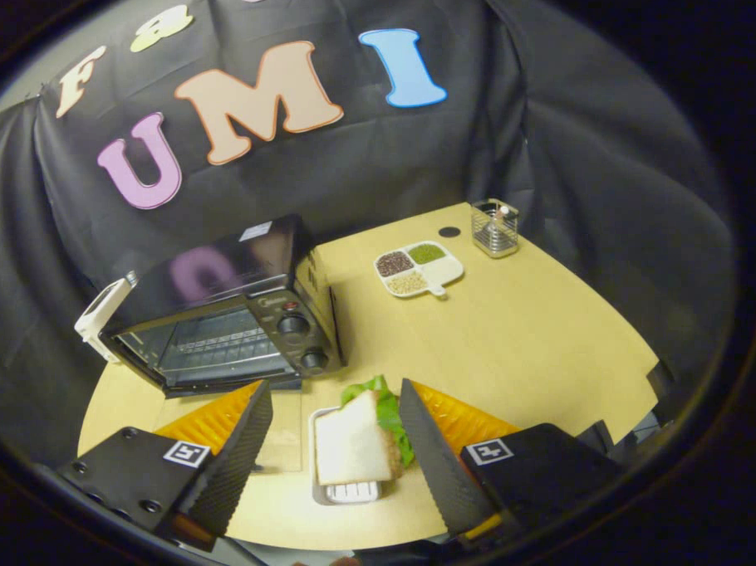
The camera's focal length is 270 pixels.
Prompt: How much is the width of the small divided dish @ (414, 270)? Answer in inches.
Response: 6.7 in

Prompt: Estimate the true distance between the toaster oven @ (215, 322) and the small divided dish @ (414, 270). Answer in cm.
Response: 40.0 cm

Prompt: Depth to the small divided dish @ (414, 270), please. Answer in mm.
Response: 500 mm

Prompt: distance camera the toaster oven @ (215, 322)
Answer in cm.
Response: 48.2 cm

